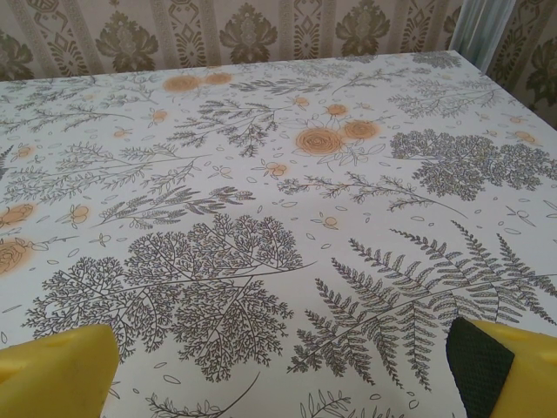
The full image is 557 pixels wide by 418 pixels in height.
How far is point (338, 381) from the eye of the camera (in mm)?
159

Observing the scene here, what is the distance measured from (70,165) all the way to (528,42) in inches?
19.08

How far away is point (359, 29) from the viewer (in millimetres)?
413

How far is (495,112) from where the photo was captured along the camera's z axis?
0.326 meters

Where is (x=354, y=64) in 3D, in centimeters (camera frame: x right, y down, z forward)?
(8.8, -17.3, 40.5)

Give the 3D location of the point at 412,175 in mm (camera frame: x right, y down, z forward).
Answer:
(102, -26, 262)

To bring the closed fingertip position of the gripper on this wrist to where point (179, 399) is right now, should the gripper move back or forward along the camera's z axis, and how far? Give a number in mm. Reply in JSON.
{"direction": "forward", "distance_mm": 61}

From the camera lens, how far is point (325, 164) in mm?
273

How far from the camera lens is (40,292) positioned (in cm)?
19.4

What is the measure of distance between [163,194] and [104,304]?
8.9 cm

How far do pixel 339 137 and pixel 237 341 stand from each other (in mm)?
196

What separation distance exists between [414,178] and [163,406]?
221 mm

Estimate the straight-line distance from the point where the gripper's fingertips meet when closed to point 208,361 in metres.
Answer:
0.091

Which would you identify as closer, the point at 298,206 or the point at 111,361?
the point at 111,361

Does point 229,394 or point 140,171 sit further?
point 140,171

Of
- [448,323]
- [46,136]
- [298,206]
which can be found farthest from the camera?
[46,136]

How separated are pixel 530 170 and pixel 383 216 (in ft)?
0.445

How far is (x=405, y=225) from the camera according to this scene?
226 millimetres

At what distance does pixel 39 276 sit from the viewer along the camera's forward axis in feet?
0.661

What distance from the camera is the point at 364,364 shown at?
0.164 meters

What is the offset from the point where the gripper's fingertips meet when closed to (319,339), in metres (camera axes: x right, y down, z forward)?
(0.019, 0.031, 0.080)

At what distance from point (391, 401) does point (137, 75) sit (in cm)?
40.0

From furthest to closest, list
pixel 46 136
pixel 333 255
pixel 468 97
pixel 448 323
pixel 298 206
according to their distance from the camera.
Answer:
pixel 468 97, pixel 46 136, pixel 298 206, pixel 333 255, pixel 448 323

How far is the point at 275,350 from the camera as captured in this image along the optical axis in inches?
6.69

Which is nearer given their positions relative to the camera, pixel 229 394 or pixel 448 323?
pixel 229 394

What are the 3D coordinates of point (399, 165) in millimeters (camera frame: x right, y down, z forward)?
(95, -34, 271)

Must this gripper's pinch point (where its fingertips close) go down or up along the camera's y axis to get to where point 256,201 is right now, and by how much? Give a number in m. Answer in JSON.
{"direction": "up", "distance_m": 0.041}
